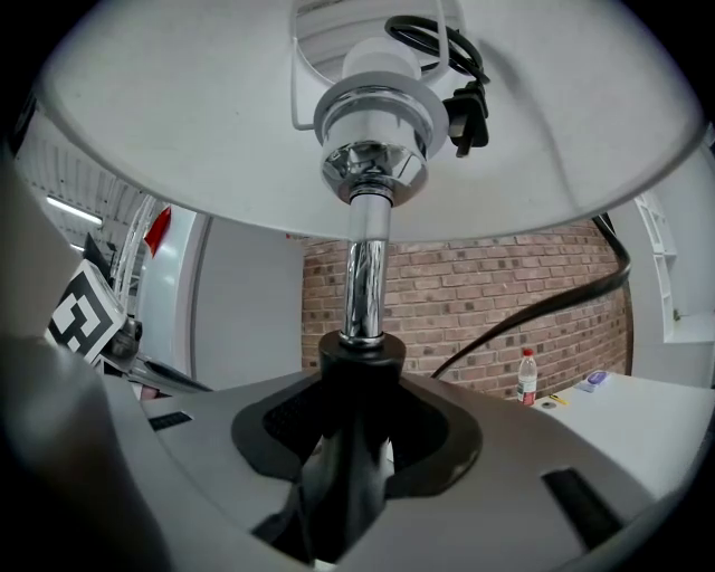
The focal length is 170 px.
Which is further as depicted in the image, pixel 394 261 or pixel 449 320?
pixel 394 261

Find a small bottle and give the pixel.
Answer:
(526,377)

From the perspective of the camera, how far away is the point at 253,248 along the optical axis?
48.7 centimetres

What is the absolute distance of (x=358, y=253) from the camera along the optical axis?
0.072 metres

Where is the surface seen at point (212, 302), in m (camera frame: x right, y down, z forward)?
(-0.354, 0.040, 0.337)

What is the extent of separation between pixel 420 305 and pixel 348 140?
707 mm

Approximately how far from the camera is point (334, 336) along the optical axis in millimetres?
81

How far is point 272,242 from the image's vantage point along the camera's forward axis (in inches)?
22.92

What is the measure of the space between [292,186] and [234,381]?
503mm

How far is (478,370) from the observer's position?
1.900ft

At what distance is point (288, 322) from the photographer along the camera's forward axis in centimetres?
65.7

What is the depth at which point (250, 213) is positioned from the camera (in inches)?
4.35

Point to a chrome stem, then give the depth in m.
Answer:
[364, 278], 0.072 m

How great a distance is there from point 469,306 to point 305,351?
785 millimetres

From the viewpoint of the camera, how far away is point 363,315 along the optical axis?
0.235 feet

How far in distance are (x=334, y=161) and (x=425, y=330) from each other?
715 millimetres

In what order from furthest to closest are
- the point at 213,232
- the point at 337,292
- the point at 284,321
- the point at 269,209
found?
the point at 337,292 → the point at 284,321 → the point at 213,232 → the point at 269,209

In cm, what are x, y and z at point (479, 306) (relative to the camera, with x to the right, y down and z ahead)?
(52.2, 8.9, 63.0)

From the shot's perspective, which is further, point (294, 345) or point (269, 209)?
point (294, 345)
